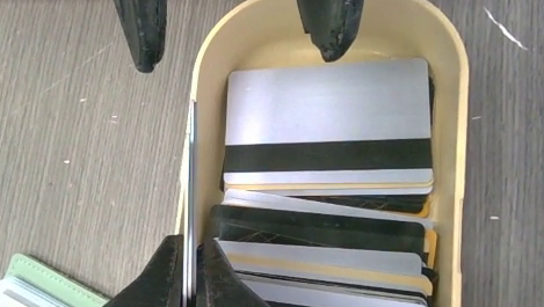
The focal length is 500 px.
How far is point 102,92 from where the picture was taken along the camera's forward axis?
0.261m

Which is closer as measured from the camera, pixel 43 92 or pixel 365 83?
pixel 365 83

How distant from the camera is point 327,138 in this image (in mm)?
220

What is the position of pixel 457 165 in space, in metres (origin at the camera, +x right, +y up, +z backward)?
(0.062, -0.004, -0.181)

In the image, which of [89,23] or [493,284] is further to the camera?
[89,23]

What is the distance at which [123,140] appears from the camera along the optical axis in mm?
251

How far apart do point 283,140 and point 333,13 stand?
10.7 centimetres

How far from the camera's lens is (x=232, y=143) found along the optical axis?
0.225 m

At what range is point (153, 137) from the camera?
0.817 ft

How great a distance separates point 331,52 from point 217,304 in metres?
0.067

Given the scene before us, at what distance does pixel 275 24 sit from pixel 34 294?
170mm

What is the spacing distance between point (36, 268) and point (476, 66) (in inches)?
8.85

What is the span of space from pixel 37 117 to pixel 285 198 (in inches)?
5.84

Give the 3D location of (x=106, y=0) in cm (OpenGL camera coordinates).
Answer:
(-9.3, 8.6, -27.7)

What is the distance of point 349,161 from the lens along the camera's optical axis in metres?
0.216

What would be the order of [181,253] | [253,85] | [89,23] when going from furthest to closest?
1. [89,23]
2. [253,85]
3. [181,253]

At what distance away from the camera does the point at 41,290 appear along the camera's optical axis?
0.228 metres

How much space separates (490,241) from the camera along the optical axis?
214mm

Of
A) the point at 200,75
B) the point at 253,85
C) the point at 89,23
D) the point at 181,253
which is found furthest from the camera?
the point at 89,23

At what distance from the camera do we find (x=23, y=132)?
262mm

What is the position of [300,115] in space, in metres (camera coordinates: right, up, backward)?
(0.012, 0.016, -0.225)

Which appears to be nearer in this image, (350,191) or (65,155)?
(350,191)

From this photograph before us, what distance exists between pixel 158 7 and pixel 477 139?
0.165m
